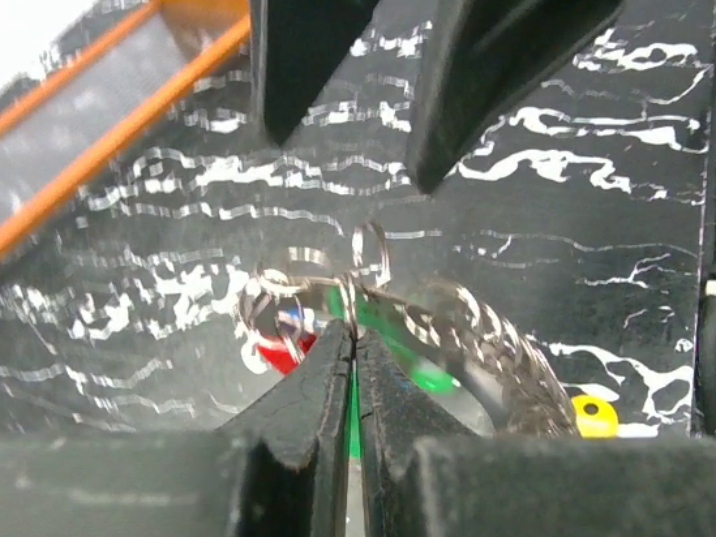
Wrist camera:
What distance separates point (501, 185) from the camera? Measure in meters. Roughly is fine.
0.33 meters
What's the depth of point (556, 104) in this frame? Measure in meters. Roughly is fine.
0.36 meters
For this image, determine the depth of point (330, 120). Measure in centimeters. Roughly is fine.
42 centimeters
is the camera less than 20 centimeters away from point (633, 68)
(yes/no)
No
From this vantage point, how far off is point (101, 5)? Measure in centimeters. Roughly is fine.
69 centimeters
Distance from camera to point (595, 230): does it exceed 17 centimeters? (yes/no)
Yes
